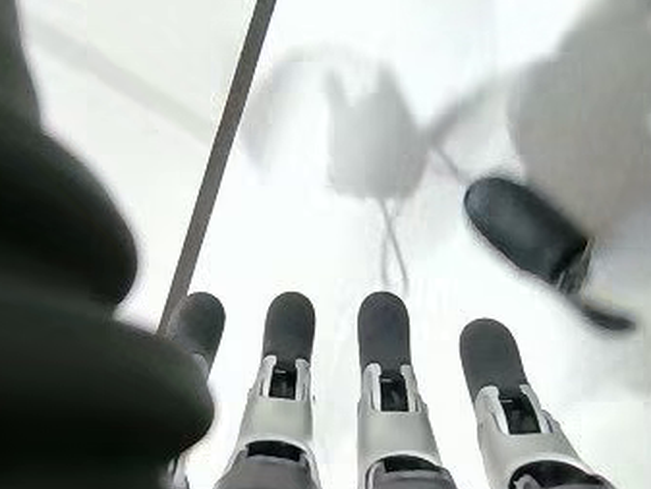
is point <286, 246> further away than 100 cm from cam Nope
